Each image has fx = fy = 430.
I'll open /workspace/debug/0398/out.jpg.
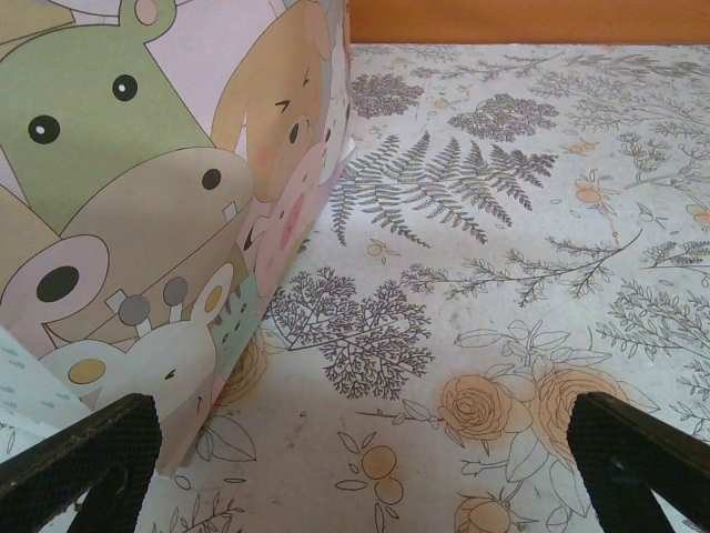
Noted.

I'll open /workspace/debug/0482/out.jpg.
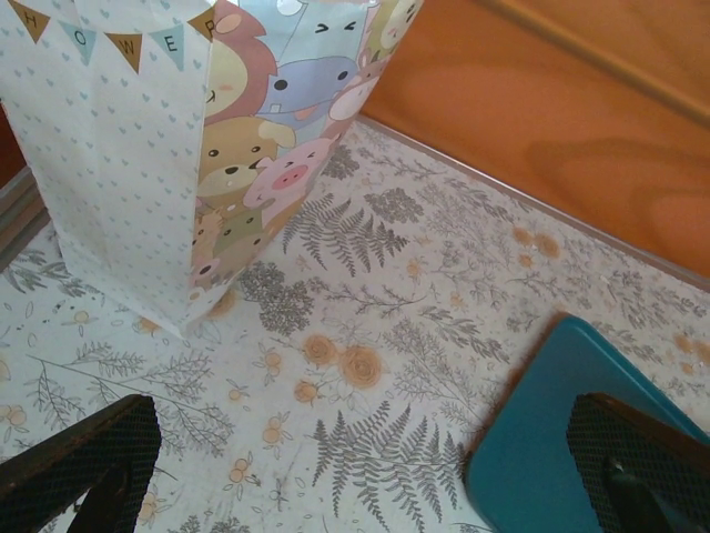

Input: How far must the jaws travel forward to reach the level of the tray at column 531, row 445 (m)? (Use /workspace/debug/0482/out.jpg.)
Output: That'd be 0.219 m.
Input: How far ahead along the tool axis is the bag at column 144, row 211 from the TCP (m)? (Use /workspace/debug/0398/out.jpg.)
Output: Around 0.025 m to go.
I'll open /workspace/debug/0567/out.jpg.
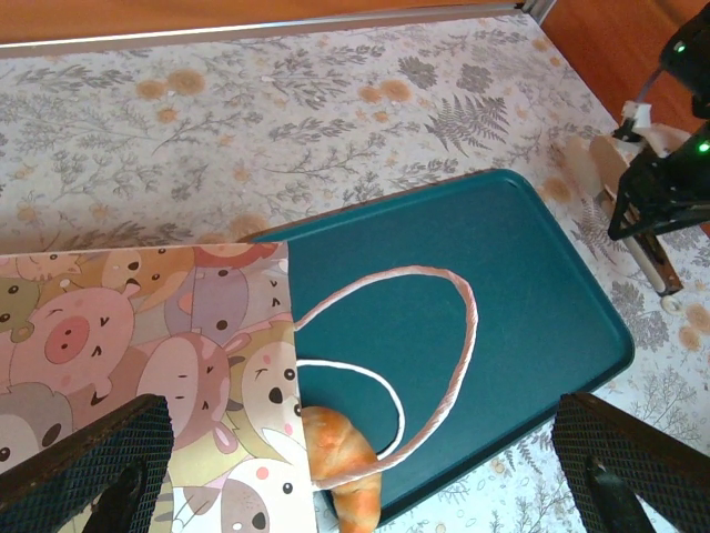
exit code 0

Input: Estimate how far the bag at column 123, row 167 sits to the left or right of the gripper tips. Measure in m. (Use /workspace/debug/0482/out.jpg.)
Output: Something like 0.120 m to the left.
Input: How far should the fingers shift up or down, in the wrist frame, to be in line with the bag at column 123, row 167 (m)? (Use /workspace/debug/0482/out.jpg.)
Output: Jog 0.020 m up.
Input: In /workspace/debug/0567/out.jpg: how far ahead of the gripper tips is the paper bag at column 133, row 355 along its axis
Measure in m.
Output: Roughly 0.091 m.
